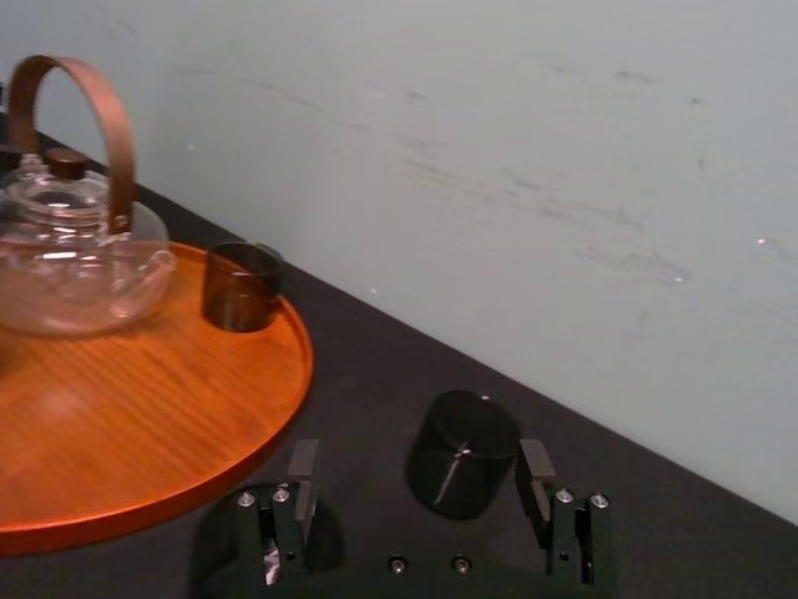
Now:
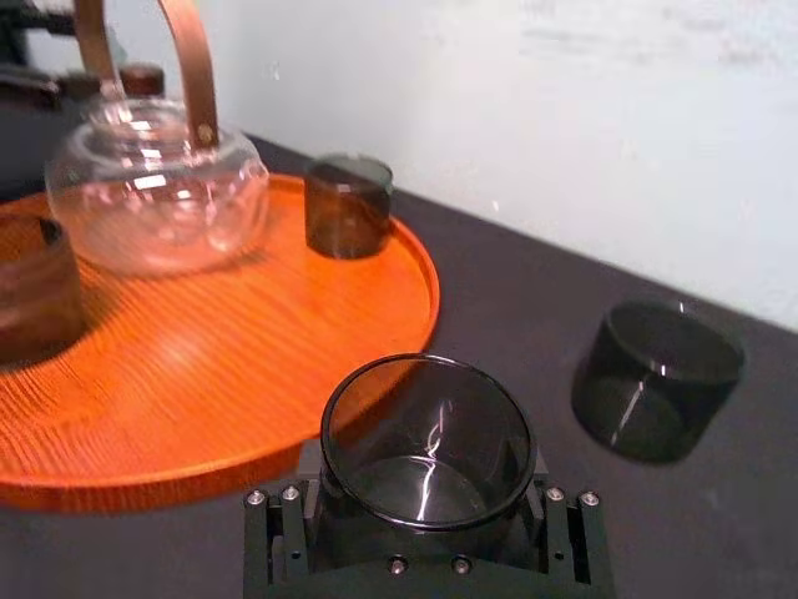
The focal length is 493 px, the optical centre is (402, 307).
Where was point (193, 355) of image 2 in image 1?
[84, 413]
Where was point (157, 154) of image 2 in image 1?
[71, 230]
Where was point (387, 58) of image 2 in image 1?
[292, 155]
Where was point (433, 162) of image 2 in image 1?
[323, 247]
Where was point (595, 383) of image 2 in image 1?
[420, 455]
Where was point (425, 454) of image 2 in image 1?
hidden
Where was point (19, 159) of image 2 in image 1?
out of view
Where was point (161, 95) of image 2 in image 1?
[82, 181]
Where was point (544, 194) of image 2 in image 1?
[412, 287]
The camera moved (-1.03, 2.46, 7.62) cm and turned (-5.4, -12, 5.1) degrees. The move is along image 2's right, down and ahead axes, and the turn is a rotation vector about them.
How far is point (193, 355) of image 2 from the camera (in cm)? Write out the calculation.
Match in image 1: (84, 413)
Lens distortion: small
Without the rotation = (84, 413) rotated by (5.4, 12, -5.1) degrees = (225, 377)
Parallax in x = 225 - 193 = 32 px
Pixels from centre = 225 - 402 = -177 px
Depth = (focal length * move right - pixels from centre * move ahead) / parallax = (493 * (-1.03) - (-177) * 7.62) / 32 = (-507.79 - (-1348.74)) / 32 = 840.95 / 32 = 26.3 cm
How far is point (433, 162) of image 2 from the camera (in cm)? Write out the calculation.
Match in image 1: (323, 247)
Lens distortion: small
Without the rotation = (323, 247) rotated by (5.4, 12, -5.1) degrees = (419, 203)
Parallax in y = 203 - 162 = 41 px
Pixels from centre = 203 - 307 = -104 px
Depth = (focal length * move down - pixels from centre * move ahead) / parallax = (493 * 2.46 - (-104) * 7.62) / 41 = (1212.78 - (-792.48)) / 41 = 2005.26 / 41 = 48.9 cm
